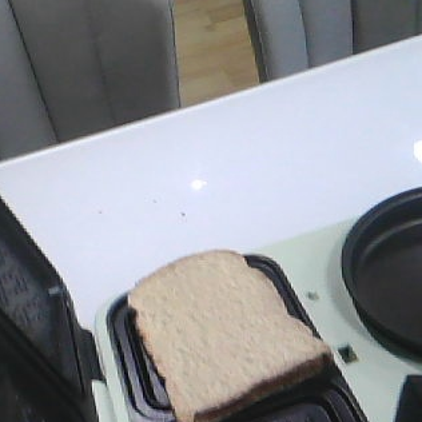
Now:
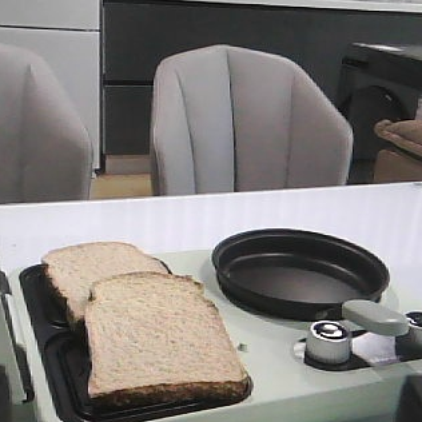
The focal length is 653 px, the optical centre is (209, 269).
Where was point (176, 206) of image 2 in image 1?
[287, 101]
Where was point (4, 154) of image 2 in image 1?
[73, 23]
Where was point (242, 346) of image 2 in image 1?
out of view
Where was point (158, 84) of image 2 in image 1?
out of view
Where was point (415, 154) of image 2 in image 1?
out of view
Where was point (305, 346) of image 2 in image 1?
out of view
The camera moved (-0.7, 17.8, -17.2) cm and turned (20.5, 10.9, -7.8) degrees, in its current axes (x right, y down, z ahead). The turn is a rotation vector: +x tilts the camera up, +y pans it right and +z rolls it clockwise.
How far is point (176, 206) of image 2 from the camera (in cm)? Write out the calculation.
Match in image 1: (287, 101)
Lens distortion: small
With the camera's turn undone = (287, 101) rotated by (-20.5, -10.9, 7.8) degrees = (167, 342)
Shift in y = 342 - 206 = 136 px
Pixels from centre = 342 - 269 = 73 px
Depth = (focal length * move down - pixels from centre * move ahead) / shift = (653 * 17.8 - 73 * (-17.2)) / 136 = (11623.4 - (-1255.6)) / 136 = 12879 / 136 = 94.7 cm
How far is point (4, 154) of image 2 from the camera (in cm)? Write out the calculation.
Match in image 1: (73, 23)
Lens distortion: small
With the camera's turn undone = (73, 23) rotated by (-20.5, -10.9, 7.8) degrees = (-30, 237)
Shift in y = 237 - 154 = 83 px
Pixels from centre = 237 - 269 = -32 px
Depth = (focal length * move down - pixels from centre * move ahead) / shift = (653 * 17.8 - (-32) * (-17.2)) / 83 = (11623.4 - 550.4) / 83 = 11073 / 83 = 133.4 cm
